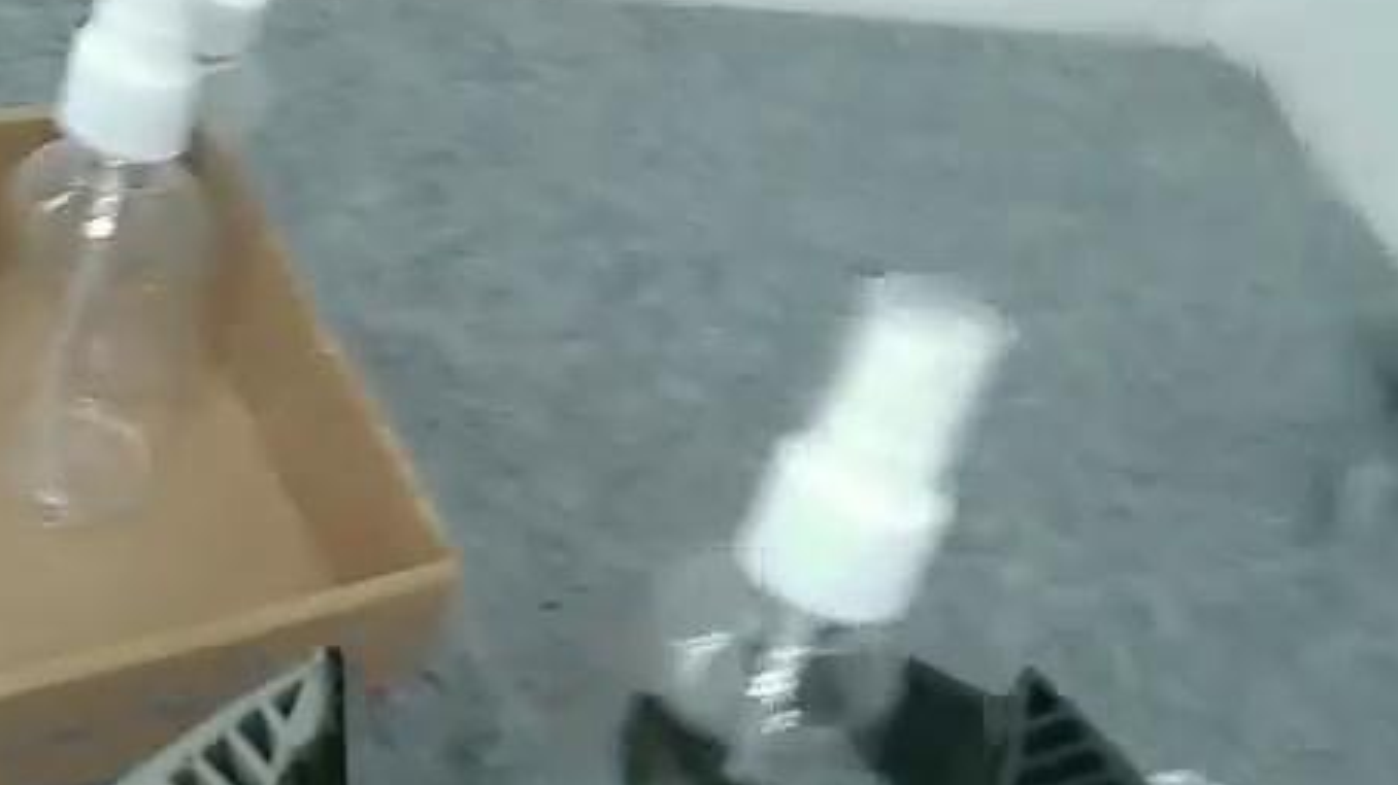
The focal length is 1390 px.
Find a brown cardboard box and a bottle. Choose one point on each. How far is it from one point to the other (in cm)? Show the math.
Brown cardboard box: pixel (13, 706), depth ≈ 25.7 cm
Bottle: pixel (103, 211), depth ≈ 27.1 cm
Gap in the image plane ≈ 9.5 cm
Depth gap = 27.1 − 25.7 = 1.4 cm
Straight-line distance = √(gap in the image plane² + depth gap²) = √(9.5² + 1.4²) = 9.6 cm
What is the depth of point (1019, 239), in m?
0.583
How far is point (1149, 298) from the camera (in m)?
0.585
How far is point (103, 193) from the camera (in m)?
0.268
